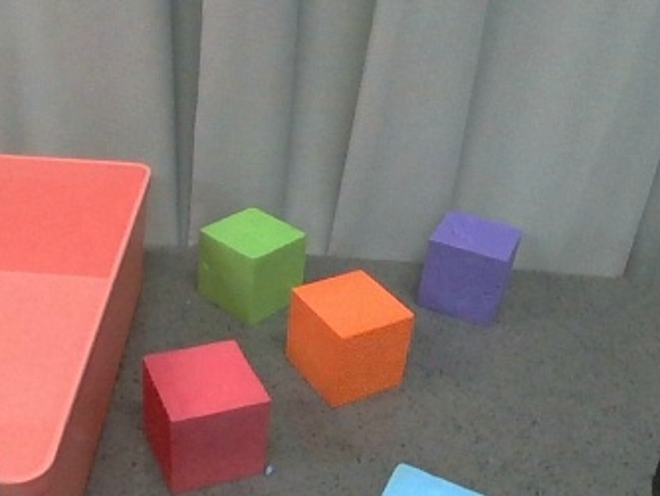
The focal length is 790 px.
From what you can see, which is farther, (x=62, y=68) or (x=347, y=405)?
(x=62, y=68)

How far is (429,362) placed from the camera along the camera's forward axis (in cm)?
59.4

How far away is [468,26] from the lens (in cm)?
62.0

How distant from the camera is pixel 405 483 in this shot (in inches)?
15.64

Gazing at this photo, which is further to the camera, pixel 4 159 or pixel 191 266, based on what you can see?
pixel 191 266

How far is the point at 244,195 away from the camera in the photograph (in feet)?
2.238

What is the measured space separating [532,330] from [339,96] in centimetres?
24.5

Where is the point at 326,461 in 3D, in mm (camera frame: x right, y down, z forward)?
(-3, 133, 487)

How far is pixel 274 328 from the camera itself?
610 millimetres

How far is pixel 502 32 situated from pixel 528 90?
51 millimetres

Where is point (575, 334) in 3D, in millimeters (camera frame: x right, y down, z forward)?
(195, 70, 651)

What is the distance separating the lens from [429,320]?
646 mm

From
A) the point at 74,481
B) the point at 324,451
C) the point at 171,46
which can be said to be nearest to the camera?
the point at 74,481

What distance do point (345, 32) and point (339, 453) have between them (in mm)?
333

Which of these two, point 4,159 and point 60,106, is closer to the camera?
point 4,159

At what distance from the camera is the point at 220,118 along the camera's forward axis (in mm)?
645

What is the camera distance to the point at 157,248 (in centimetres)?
70.2

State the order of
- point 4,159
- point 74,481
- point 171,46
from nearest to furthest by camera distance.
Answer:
point 74,481 → point 4,159 → point 171,46

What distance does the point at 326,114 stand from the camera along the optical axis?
0.672 m

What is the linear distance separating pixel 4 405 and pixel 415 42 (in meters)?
0.398

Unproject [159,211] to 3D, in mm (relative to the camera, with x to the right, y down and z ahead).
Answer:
(-150, -32, 692)

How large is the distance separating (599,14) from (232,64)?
27.7 centimetres

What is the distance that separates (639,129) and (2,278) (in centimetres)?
52.9
